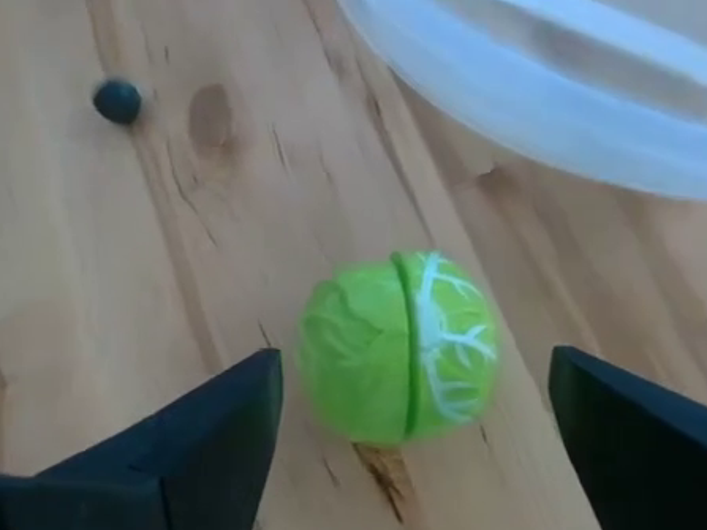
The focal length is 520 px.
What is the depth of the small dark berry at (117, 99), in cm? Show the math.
Real size: about 1.5 cm
Edges: (110, 121), (124, 80)
Size in the image = sqrt((124 - 110)^2 + (121 - 80)^2) = 43 px
Distance = focal length * real size / size in the image = 520 * 1.5 / 43 = 18.1 cm
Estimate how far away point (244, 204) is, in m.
0.178
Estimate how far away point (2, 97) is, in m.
0.199
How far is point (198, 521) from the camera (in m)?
0.068
